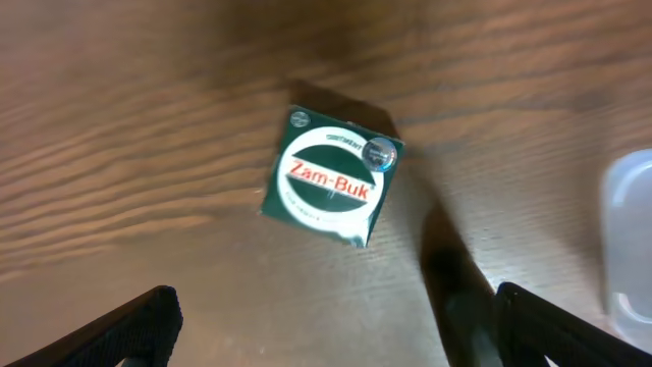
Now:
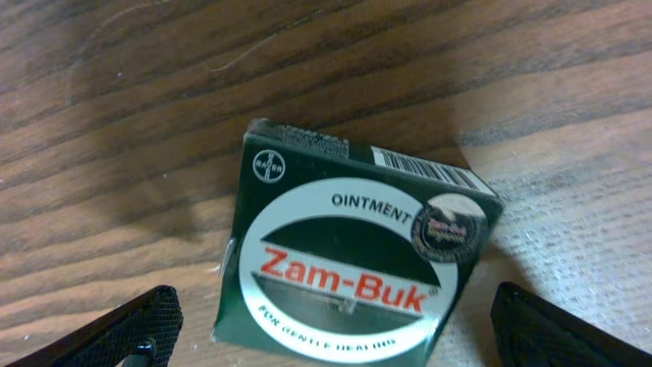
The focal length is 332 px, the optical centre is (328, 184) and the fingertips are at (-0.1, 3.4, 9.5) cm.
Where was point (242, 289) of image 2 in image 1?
[279, 182]
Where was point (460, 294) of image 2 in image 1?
[386, 191]
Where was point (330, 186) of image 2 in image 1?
[326, 130]
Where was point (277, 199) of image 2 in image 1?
[301, 135]
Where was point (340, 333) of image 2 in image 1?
[325, 211]
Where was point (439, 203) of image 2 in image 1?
[374, 141]
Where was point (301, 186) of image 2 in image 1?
[312, 129]
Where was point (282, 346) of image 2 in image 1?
[295, 218]
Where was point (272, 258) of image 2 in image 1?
[296, 165]
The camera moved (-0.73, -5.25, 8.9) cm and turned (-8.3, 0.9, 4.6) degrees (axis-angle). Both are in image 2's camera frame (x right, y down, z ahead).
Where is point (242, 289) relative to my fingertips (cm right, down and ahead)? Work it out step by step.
Match in image 1: (279, 182)
Lens distortion: small
With the camera's turn undone = (279, 182) rotated by (8.3, -0.9, -4.6) degrees = (271, 138)
Disparity in y = 138 - 289 = -151 px
Pixels from centre = 138 - 184 = -46 px
Depth = (focal length * move down - pixels from centre * move ahead) / disparity = (332 * (-5.25) - (-46) * 8.9) / (-151) = (-1743 - (-409.4)) / (-151) = -1333.6 / (-151) = 8.8 cm
Right of the camera = (x - centre x) * depth / focal length = (242 - 328) * 8.8 / 332 = -2.3 cm
Down from the camera = (y - centre y) * depth / focal length = (289 - 184) * 8.8 / 332 = 2.8 cm
Offset = (right, down, depth) - fingertips = (-2.3, 2.8, 8.8) - (-0.1, 3.4, 9.5) = (-2.2, -0.6, -0.7) cm
Would the fingertips close on that exact spot? maybe
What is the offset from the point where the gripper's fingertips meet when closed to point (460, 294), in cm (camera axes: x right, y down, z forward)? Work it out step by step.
Match in image 1: (386, 191)
Lens distortion: small
With the camera's turn undone = (386, 191) rotated by (8.3, -0.9, -4.6) degrees = (380, 138)
Disparity in y = 138 - 294 = -156 px
Pixels from centre = 138 - 184 = -46 px
Depth = (focal length * move down - pixels from centre * move ahead) / disparity = (332 * (-5.25) - (-46) * 8.9) / (-156) = (-1743 - (-409.4)) / (-156) = -1333.6 / (-156) = 8.5 cm
Right of the camera = (x - centre x) * depth / focal length = (460 - 328) * 8.5 / 332 = 3.4 cm
Down from the camera = (y - centre y) * depth / focal length = (294 - 184) * 8.5 / 332 = 2.8 cm
Offset = (right, down, depth) - fingertips = (3.4, 2.8, 8.5) - (-0.1, 3.4, 9.5) = (3.5, -0.6, -1.0) cm
Would the fingertips close on that exact spot? maybe
